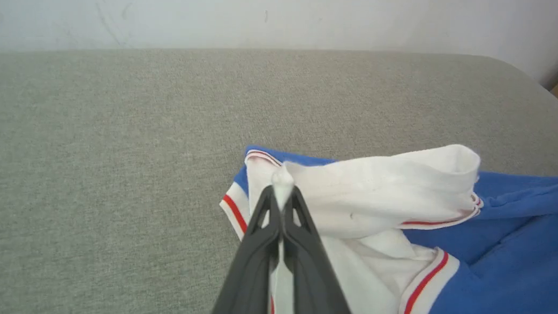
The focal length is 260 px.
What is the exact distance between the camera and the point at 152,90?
0.285 meters

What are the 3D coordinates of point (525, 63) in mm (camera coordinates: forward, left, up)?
(757, -758, 288)

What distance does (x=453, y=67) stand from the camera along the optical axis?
413 millimetres

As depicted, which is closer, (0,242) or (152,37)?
(0,242)

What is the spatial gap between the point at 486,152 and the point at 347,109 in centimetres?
16.4

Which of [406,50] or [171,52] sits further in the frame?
[406,50]

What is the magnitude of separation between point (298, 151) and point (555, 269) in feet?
0.785

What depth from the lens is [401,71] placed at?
378mm

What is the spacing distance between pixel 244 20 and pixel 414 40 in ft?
1.314

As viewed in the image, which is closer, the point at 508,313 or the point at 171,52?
the point at 508,313

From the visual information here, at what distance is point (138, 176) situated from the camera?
21.3 cm

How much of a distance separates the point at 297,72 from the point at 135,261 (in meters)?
0.273

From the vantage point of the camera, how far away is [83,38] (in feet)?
1.473

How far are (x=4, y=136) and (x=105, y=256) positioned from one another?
0.506 ft

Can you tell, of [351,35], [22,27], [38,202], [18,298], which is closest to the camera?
[18,298]

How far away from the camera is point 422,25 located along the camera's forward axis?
0.574 meters

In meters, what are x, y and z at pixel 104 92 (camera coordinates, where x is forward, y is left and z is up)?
(0.276, 0.178, 0.066)

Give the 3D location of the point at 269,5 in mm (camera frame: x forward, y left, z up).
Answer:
(468, 18, 270)

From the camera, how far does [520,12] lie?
0.600m

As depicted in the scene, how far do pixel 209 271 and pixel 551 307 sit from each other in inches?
10.07

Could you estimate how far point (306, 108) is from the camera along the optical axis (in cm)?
29.3

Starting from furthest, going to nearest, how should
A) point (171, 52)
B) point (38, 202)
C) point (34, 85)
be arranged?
1. point (171, 52)
2. point (34, 85)
3. point (38, 202)

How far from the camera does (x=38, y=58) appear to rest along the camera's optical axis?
1.009 feet
